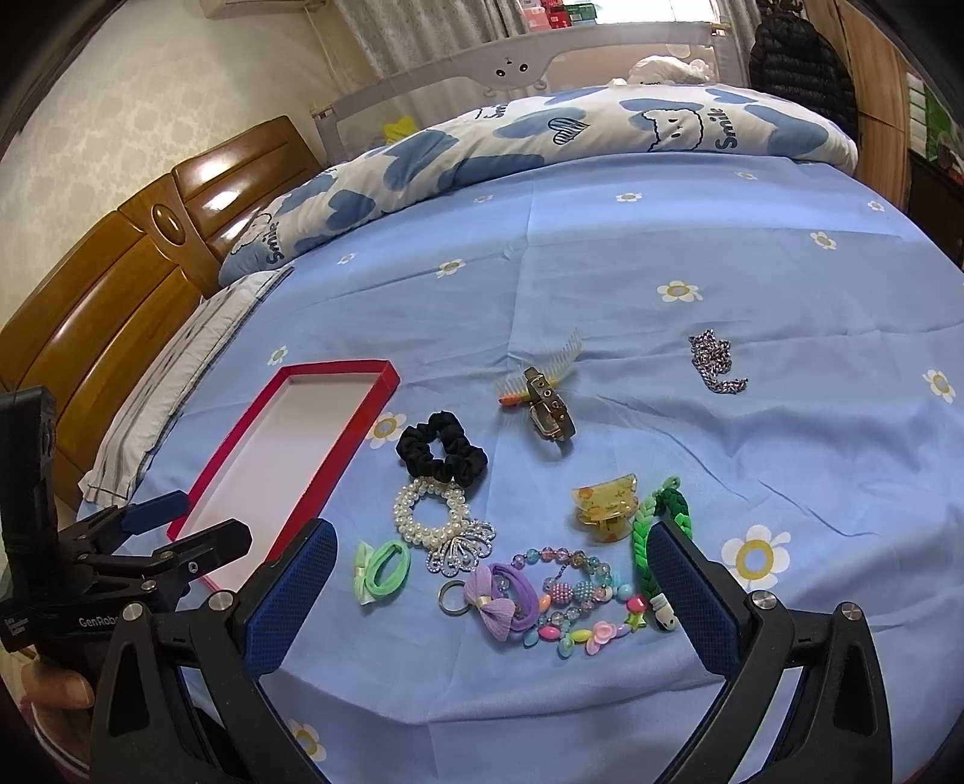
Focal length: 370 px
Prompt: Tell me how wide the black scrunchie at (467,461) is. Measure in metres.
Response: 0.053 metres

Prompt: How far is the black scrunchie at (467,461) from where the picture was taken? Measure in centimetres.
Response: 26.7 centimetres

